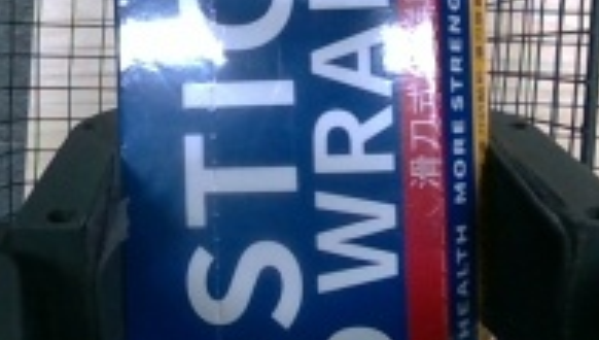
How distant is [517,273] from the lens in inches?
3.26

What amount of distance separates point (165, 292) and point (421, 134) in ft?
0.123

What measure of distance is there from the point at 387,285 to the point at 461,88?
0.085 feet

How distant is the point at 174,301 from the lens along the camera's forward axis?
0.085 meters

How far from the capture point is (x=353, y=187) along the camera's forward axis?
0.085 metres

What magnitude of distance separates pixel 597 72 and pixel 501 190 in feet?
0.360

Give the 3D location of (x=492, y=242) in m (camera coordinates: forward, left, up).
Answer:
(0.088, -0.024, -0.009)

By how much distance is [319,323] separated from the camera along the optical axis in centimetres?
8.6

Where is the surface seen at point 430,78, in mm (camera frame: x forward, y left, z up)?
(84, -16, 11)

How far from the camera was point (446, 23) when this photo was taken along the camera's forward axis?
83 mm

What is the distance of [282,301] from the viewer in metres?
0.086

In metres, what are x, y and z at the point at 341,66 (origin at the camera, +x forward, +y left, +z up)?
(0.083, -0.005, 0.013)

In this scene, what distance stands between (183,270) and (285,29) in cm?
3.3

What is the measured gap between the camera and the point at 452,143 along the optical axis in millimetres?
85

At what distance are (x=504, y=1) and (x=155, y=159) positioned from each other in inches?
10.64

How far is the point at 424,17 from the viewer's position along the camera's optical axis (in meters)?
0.083

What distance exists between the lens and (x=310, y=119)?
0.084m

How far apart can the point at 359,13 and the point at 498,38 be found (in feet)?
0.835
